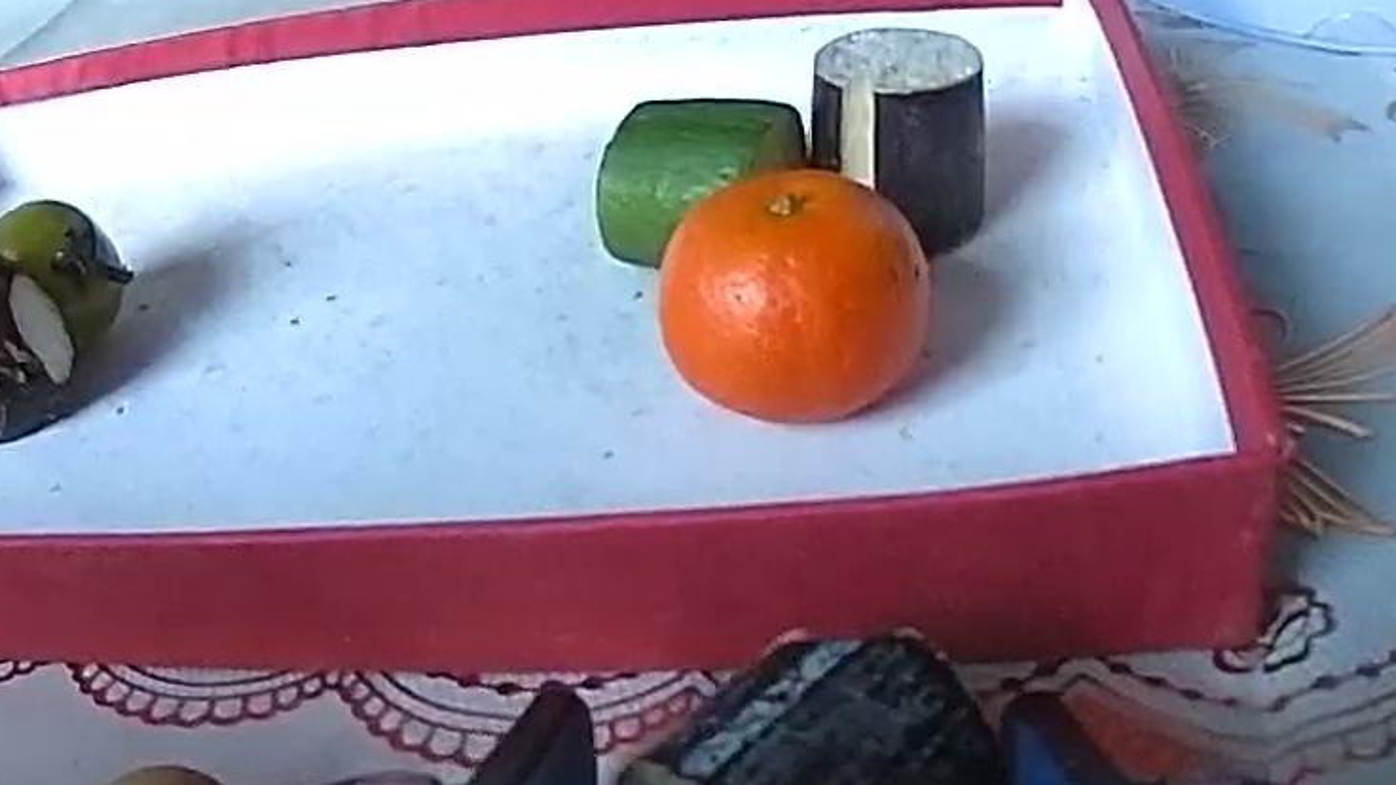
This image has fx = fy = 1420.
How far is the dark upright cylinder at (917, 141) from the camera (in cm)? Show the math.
Physical span: about 3.3 cm
Opposite edges: (810, 141), (985, 141)
Span in the image = 985 - 810 = 175 px
Distance = focal length * physical span / span in the image = 1420 * 3.3 / 175 = 26.8 cm
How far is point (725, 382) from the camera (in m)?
0.224
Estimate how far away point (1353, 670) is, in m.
0.176
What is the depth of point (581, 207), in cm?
30.7
